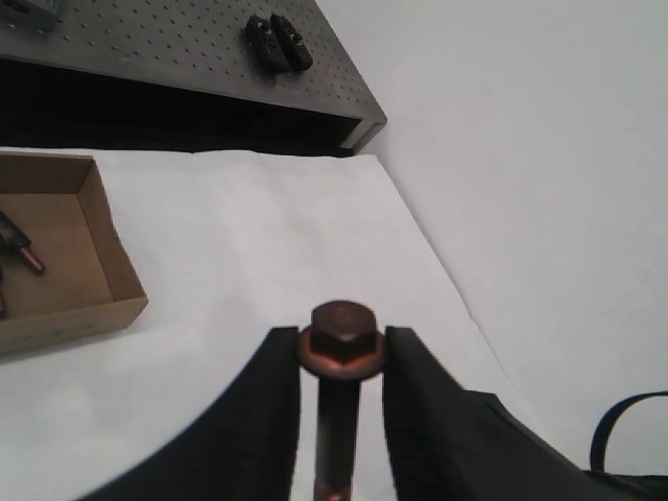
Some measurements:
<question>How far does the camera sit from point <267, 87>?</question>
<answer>Looks like 26.8in.</answer>
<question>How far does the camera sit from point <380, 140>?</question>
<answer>Looks like 34.9in.</answer>
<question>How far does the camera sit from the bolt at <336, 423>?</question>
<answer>Looks like 4.5in.</answer>
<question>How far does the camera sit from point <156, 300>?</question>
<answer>Looks like 18.5in.</answer>
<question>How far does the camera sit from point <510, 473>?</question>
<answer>Looks like 2.5in.</answer>
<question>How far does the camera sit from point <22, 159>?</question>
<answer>Looks like 16.5in.</answer>
